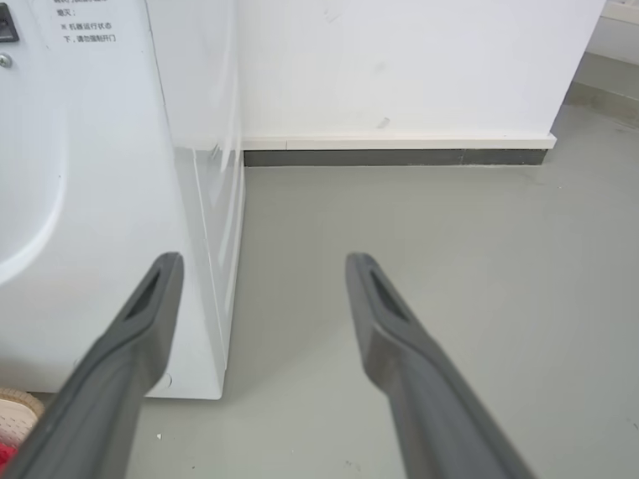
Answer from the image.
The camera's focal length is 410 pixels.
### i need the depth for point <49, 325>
39.0 cm

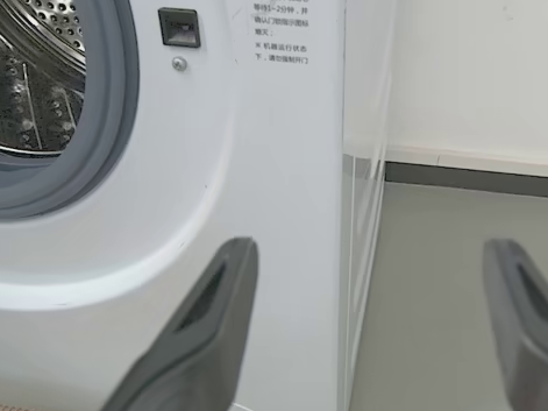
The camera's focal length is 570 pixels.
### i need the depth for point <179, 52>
35.5 cm

